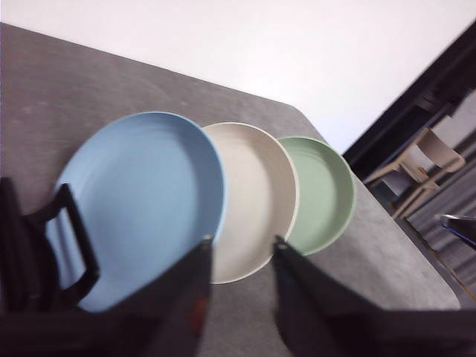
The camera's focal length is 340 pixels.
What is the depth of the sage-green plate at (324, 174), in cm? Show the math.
Actual size ≈ 17.2 cm
Edge pixels: (314, 139), (324, 247)
Size in pixels = sqrt((324 - 314)^2 + (247 - 139)^2) = 108 px
Distance = focal length * actual size / size in pixels = 340 * 17.2 / 108 = 54.1 cm
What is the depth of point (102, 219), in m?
0.350
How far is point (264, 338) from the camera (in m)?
0.428
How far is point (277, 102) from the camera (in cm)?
110.7
